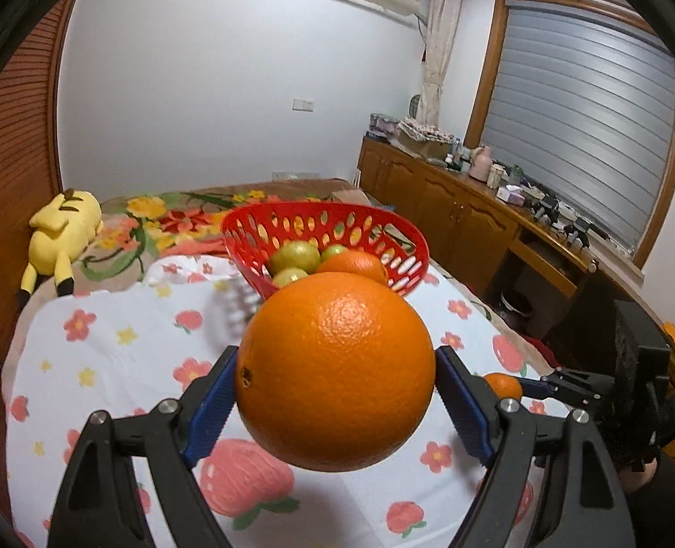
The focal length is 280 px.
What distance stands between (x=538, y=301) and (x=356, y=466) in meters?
1.815

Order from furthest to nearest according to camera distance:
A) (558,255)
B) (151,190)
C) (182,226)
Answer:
1. (151,190)
2. (558,255)
3. (182,226)

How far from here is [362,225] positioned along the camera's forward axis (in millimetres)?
416

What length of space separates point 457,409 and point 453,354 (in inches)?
0.98

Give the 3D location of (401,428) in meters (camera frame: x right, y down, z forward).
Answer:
(0.022, 0.053, 0.081)

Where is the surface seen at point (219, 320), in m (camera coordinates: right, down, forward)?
(-0.141, 0.055, 0.304)

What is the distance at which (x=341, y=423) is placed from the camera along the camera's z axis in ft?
0.244

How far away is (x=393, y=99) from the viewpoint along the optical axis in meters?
2.077

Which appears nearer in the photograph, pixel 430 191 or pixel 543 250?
pixel 543 250

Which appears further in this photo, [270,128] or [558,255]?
[270,128]

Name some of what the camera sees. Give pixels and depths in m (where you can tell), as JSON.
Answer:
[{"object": "flowered cloth", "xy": [120, 358], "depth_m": 0.219}, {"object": "red basket", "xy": [402, 242]}, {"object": "small orange", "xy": [505, 385], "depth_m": 0.189}, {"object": "big orange", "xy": [336, 371], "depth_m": 0.078}]

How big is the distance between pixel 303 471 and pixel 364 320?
0.184 metres

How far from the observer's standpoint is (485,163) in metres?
1.505

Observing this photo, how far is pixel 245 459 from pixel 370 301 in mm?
194

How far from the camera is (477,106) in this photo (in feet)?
5.097

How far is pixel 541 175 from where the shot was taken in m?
1.345

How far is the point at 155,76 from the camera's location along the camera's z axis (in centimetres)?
118.0

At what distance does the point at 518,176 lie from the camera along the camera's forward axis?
4.475 ft
